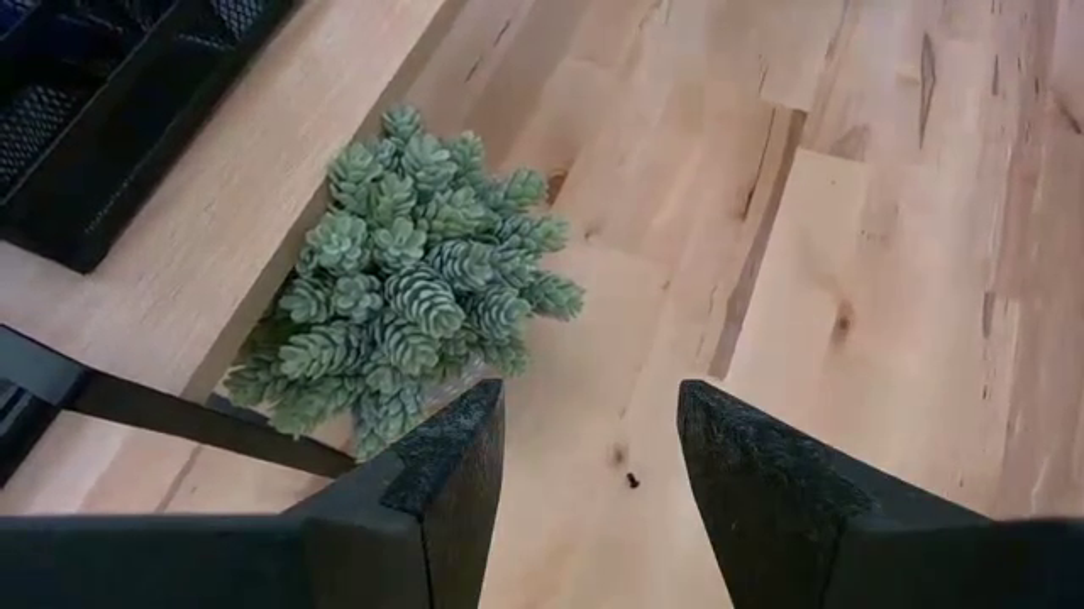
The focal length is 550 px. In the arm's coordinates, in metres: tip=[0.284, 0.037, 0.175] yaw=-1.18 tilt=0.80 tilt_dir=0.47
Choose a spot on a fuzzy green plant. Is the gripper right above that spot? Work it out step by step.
Fuzzy green plant: at (415, 290)
Where the gripper would land: (599, 505)
Offset right in the picture ≈ -0.058 m
Offset up in the picture ≈ 0.054 m
Picture right, in the arm's axes = (cos(yaw), sin(yaw)) = (cos(-1.18), sin(-1.18)) = (0.381, -0.925)
Picture up, in the arm's axes = (-sin(yaw), cos(yaw)) = (0.925, 0.381)
Move = offset right · picture right + offset up · picture up = -0.058 · (0.381, -0.925) + 0.054 · (0.925, 0.381) = (0.028, 0.074) m
Target = tip + move = (0.284, 0.037) + (0.028, 0.074) = (0.312, 0.111) m
Length of the move = √(0.028² + 0.074²) = 0.079 m
Lined up (within 0.02 m)? 0.079 ≥ 0.02, so no
